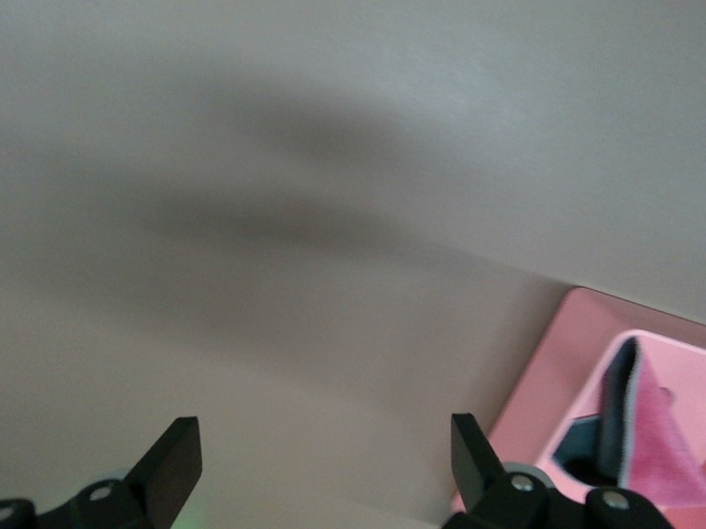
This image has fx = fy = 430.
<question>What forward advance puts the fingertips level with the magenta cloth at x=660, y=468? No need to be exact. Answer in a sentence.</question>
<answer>The approach-axis offset between the TCP and the magenta cloth is 198 mm.</answer>
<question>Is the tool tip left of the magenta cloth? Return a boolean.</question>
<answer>true</answer>
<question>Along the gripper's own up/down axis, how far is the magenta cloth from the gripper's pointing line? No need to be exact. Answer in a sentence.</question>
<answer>According to the wrist camera, the magenta cloth sits relative to the claw's center line at 147 mm down.</answer>
